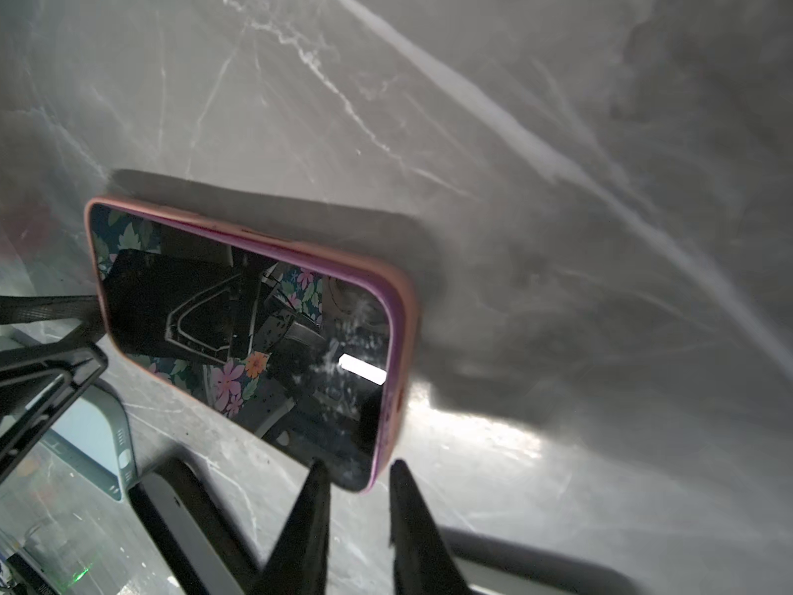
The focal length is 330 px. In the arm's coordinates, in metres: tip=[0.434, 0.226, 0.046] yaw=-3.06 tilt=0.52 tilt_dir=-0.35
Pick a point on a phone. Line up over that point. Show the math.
Phone: pixel (276, 327)
Where the gripper would land: (364, 454)
Offset right in the picture: about -0.031 m
Offset up in the picture: about 0.034 m
Picture right, in the arm's axes = (cos(yaw), sin(yaw)) = (cos(-3.06), sin(-3.06)) = (-0.997, -0.082)
Picture up, in the arm's axes = (-sin(yaw), cos(yaw)) = (0.082, -0.997)
Move = offset right * picture right + offset up * picture up = -0.031 * (-0.997, -0.082) + 0.034 * (0.082, -0.997) = (0.034, -0.031) m
Goal = tip + move = (0.434, 0.226) + (0.034, -0.031) = (0.468, 0.195) m
Length of the move = sqrt(0.034^2 + (-0.031)^2) = 0.046 m
Lined up before the move (within 0.02 m)? 0.046 >= 0.02, so no
